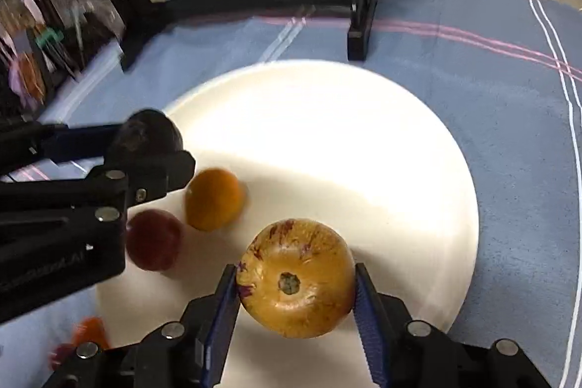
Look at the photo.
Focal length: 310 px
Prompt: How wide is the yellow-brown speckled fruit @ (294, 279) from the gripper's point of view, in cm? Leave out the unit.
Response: 4.3

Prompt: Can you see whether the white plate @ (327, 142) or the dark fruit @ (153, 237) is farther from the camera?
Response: white plate

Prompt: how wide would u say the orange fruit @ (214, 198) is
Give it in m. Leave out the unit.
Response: 0.039

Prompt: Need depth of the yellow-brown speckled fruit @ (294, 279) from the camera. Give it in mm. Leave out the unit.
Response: 99

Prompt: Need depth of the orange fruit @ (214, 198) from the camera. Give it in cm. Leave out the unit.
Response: 17.9

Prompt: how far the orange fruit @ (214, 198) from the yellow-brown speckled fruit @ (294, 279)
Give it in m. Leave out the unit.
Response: 0.097

